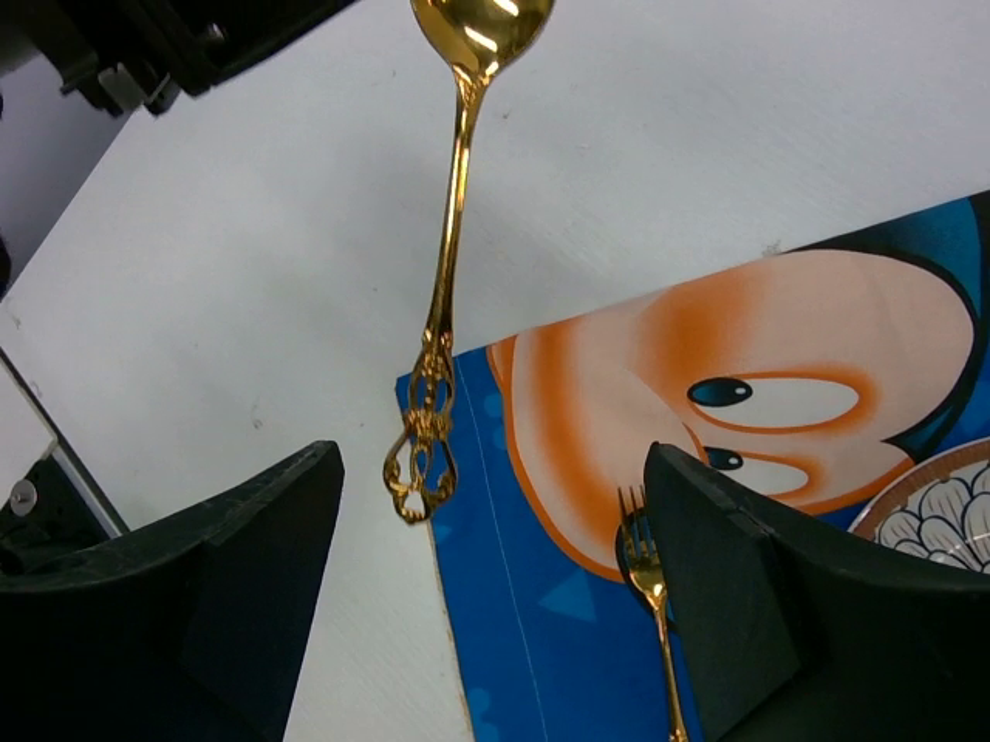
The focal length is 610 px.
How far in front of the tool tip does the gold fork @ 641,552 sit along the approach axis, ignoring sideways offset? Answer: 64 millimeters
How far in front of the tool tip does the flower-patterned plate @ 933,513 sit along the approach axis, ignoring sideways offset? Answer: 56 millimeters
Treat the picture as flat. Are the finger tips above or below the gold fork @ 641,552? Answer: above
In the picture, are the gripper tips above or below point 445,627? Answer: above
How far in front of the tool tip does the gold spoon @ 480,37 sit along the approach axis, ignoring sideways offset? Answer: 93 millimeters
